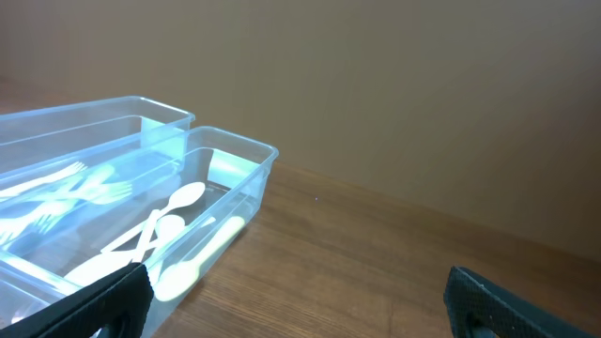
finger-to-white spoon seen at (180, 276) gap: 21.5 cm
